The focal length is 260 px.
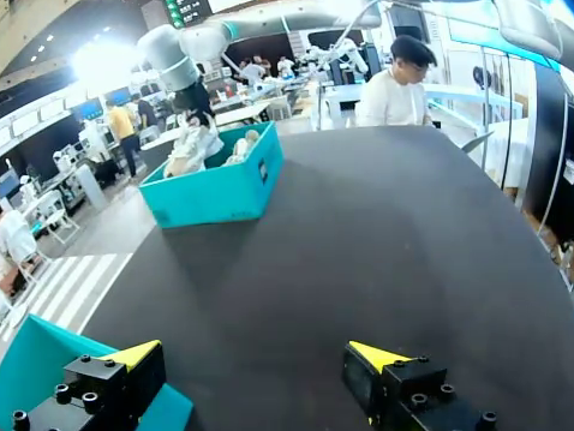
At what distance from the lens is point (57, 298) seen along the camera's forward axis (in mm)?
1681

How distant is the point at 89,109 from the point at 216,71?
3430 millimetres

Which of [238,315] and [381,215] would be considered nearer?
[238,315]

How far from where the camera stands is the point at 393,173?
0.643 meters

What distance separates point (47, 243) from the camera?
2.987 m

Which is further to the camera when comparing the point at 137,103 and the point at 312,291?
the point at 137,103

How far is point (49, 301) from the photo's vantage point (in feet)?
5.414

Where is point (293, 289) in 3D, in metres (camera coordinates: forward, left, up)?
(0.387, -0.012, -0.116)

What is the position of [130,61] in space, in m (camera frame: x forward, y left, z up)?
(4.948, 3.934, 4.352)

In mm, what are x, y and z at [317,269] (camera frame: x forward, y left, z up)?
(415, -52, -89)

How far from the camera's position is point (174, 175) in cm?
61.0

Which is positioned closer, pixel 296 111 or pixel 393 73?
pixel 393 73

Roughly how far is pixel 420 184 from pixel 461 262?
0.271 metres

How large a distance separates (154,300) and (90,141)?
18.999 ft

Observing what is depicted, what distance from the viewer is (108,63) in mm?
4500

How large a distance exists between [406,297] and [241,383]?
0.261 m

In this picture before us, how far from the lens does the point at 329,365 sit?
0.271 m

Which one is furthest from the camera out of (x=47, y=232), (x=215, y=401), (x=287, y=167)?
(x=47, y=232)

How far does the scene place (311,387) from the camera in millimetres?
251

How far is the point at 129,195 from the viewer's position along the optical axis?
138.74 inches

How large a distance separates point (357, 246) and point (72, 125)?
6873 mm

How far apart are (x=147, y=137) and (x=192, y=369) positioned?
16.890 feet

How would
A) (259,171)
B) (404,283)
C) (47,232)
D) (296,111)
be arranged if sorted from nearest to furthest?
1. (404,283)
2. (259,171)
3. (296,111)
4. (47,232)
